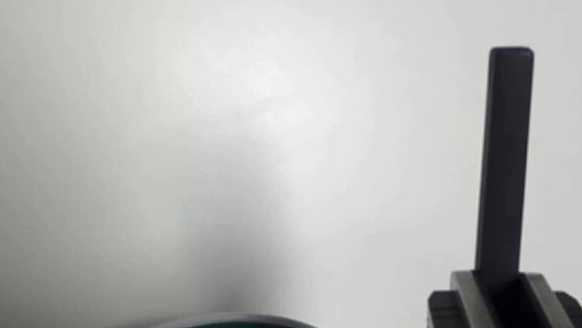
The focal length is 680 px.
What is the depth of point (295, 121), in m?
0.303
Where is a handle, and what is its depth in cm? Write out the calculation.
Location: (505, 162)
Endpoints: (495, 289), (512, 47)
Apparent size = √((512 − 495)² + (289 − 47)²) = 243 px
Physical size ≈ 5.8 cm
Depth = focal length × physical size / apparent size = 680 × 5.8 / 243 = 16.2 cm
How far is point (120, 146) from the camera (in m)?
0.274
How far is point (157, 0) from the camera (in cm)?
27.2
